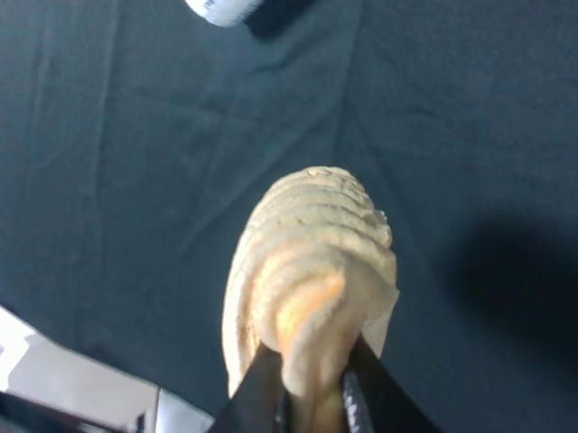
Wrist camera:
[request] How far apart, point to point, are point (477, 317) and point (457, 78) (centimeters)? Digits only.
[reply] 11.8
[request] please estimate depth for point (58, 384)
In centimeters, please. Digits only.
[reply] 47.6
[request] I'd like to know the distance between point (63, 123) and point (58, 384). In centimeters, please. Digits only.
[reply] 22.4
